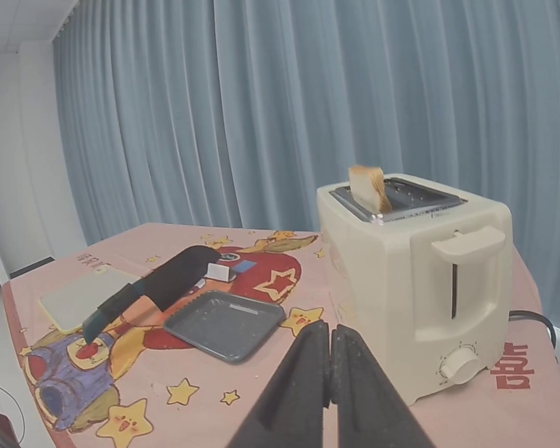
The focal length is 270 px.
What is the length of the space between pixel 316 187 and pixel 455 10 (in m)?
0.893

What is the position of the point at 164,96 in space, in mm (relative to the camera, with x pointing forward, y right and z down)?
(1547, -750, -768)

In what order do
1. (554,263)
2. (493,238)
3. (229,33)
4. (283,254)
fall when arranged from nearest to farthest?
(493,238) < (283,254) < (554,263) < (229,33)

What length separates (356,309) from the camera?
0.715 feet

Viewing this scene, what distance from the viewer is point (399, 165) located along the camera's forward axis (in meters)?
0.920

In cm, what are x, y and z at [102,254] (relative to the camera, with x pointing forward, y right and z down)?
(78.0, -54.8, 10.3)

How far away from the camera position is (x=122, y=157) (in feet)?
6.726

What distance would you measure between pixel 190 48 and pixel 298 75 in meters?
0.730

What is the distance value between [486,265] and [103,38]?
2.819 m

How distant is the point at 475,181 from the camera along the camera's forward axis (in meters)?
0.797

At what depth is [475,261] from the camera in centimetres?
13.3

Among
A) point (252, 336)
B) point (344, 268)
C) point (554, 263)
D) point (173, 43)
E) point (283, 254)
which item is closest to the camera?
point (344, 268)

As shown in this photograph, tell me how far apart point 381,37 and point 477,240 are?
97.4 centimetres

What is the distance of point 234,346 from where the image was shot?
0.318m

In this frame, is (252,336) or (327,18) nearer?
(252,336)

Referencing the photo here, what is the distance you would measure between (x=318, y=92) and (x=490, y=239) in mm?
1020

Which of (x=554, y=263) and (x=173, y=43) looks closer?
(x=554, y=263)

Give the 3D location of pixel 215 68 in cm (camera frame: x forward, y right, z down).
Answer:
(122.8, -35.1, -76.5)

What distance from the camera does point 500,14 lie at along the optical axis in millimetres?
532

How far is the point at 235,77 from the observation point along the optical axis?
3.882 feet

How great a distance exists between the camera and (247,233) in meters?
0.728

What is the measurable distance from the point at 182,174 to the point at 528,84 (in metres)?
1.785

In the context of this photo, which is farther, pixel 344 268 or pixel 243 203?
pixel 243 203
